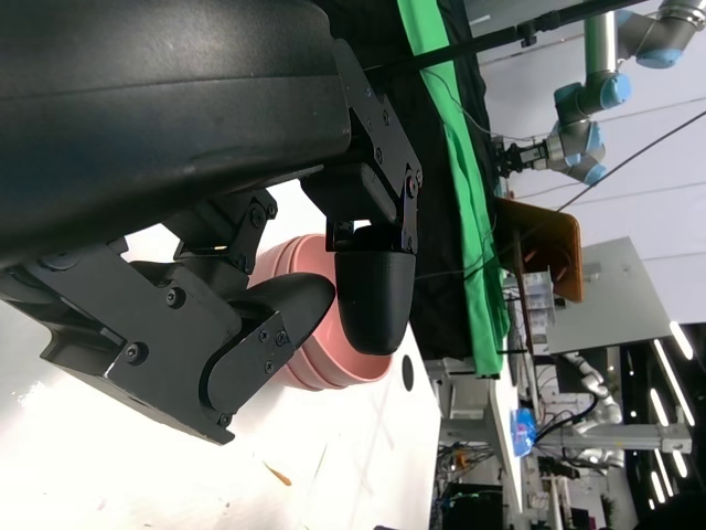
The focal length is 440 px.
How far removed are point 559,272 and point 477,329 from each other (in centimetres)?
28.8

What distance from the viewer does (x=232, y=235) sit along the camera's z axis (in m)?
0.128

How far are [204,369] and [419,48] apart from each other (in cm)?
81.1

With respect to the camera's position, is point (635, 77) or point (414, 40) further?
point (635, 77)

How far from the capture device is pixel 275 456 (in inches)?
14.10

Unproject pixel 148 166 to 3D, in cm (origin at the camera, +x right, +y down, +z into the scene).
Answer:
(-2.9, -1.4, 6.1)

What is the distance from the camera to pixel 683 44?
147.4 centimetres

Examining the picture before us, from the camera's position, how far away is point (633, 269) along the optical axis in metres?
1.605

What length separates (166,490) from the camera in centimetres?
25.5

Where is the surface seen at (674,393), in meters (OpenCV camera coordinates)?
(2.522, 1.030, 3.460)

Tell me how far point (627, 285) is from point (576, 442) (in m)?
1.698

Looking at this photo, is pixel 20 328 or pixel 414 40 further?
pixel 414 40

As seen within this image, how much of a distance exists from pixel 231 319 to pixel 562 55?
2222 millimetres

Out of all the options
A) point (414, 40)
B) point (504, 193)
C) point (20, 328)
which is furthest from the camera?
point (504, 193)

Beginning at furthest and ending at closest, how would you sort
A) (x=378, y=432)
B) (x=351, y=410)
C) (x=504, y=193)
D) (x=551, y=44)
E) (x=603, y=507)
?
1. (x=603, y=507)
2. (x=551, y=44)
3. (x=504, y=193)
4. (x=378, y=432)
5. (x=351, y=410)

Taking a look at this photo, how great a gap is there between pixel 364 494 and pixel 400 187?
1.547 ft

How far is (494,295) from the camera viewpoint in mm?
1189

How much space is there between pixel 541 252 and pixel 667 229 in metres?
1.481

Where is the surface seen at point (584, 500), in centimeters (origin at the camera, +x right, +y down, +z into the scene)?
(198.3, 208.1, 381.7)

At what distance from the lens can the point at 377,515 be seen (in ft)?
1.733

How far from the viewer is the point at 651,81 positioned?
1.943 metres

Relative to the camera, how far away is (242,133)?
0.072m

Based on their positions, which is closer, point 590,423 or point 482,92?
point 482,92
